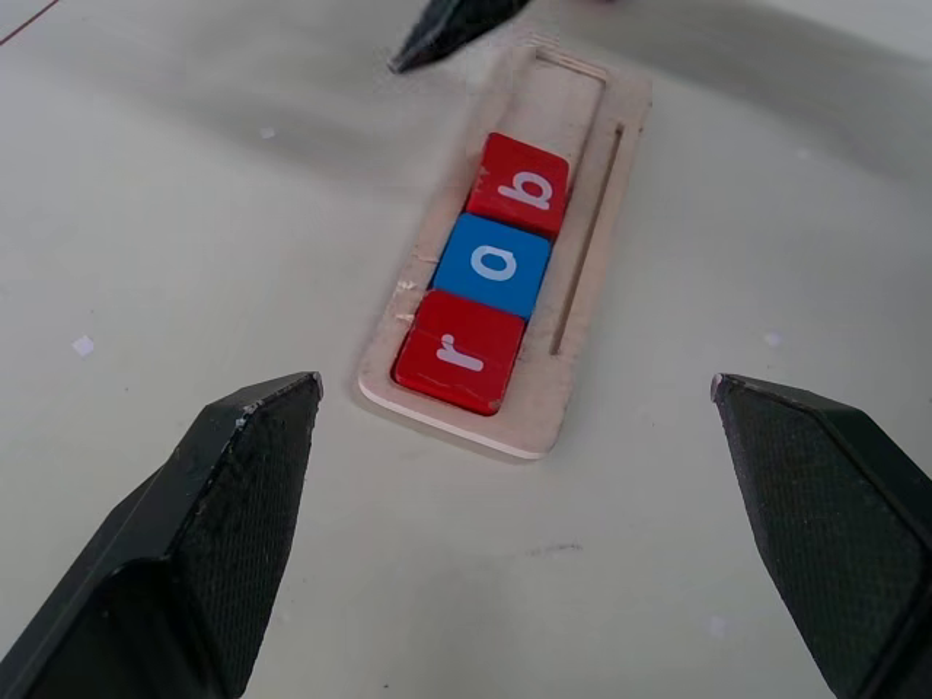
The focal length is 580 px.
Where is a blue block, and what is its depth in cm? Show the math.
Pixel: (492, 262)
Endpoints: (446, 247), (541, 281)
Size in the image = √((541 - 446)² + (281 - 247)²) = 101 px
True size ≈ 3.0 cm
Distance from the camera = focal length · true size / size in the image = 580 · 3.0 / 101 = 17.2 cm
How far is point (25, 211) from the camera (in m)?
0.167
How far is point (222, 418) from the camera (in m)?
0.073
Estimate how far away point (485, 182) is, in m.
0.182
